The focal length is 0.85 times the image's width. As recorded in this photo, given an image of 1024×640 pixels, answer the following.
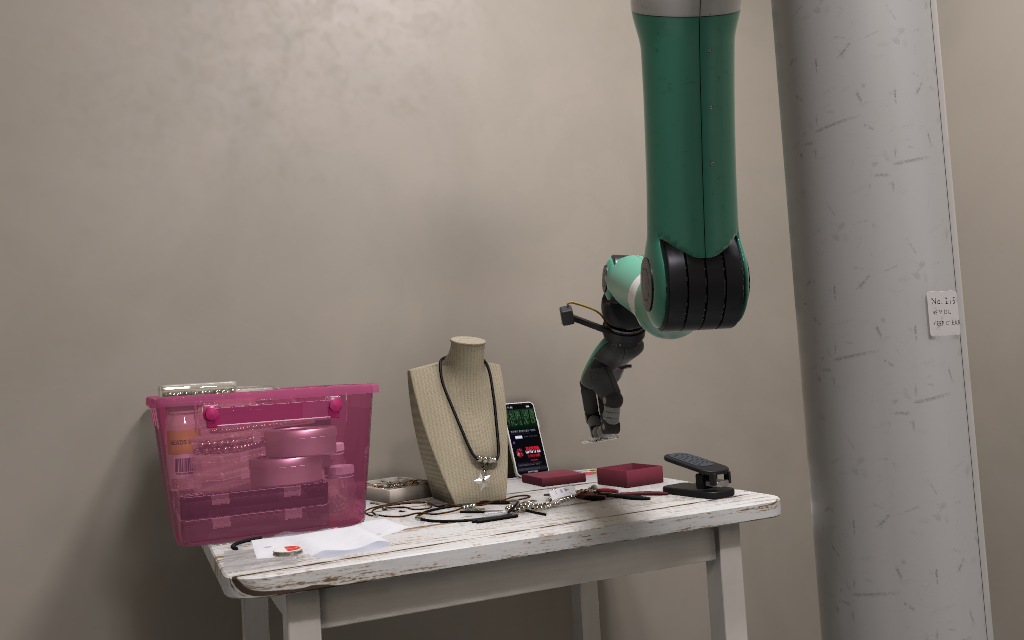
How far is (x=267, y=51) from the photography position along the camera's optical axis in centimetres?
166.2

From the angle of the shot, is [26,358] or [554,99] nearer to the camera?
[26,358]

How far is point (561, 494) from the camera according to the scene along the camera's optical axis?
4.645ft

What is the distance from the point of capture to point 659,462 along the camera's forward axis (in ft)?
6.377

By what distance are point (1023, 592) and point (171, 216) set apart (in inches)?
72.03

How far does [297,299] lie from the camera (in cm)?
165.0

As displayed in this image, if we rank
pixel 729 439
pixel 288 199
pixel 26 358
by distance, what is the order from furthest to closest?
pixel 729 439
pixel 288 199
pixel 26 358

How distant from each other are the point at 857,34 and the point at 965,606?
41.3cm

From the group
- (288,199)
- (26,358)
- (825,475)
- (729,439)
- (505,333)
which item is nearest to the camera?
(825,475)

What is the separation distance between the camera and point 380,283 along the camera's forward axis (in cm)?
171.7

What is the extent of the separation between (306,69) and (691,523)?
1109 millimetres

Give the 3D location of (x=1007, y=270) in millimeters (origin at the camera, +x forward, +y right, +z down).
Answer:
(1791, 1017, -102)

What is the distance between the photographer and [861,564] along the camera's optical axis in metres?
0.626

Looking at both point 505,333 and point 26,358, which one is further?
point 505,333

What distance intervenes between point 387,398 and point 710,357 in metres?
0.774

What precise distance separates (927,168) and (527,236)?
125.8 cm

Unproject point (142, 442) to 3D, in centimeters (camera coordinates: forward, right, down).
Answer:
(152.3, -64.5, 21.4)

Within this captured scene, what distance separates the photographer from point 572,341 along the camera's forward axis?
1879 millimetres

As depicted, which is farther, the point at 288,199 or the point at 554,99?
the point at 554,99

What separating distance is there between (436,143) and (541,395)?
56.7 cm

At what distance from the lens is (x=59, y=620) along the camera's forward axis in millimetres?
1452

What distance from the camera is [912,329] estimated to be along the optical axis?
0.616 meters

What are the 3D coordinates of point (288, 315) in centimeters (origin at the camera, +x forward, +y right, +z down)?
(164.1, -42.0, -0.8)
